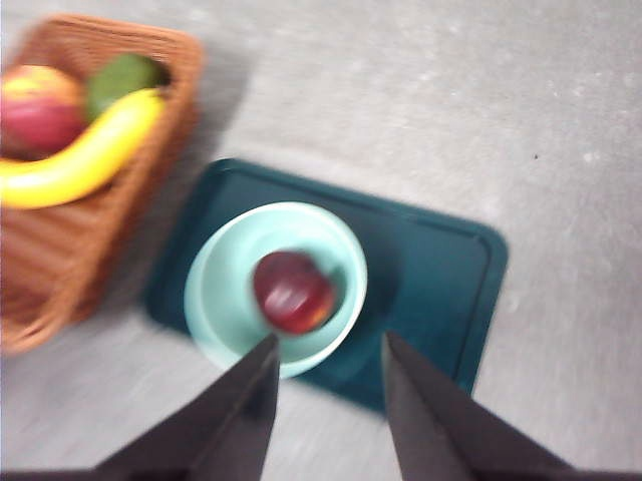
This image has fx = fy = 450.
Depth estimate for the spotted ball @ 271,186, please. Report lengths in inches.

not in frame

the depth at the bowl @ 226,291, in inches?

13.1in

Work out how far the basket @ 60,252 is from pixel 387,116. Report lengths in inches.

12.5in

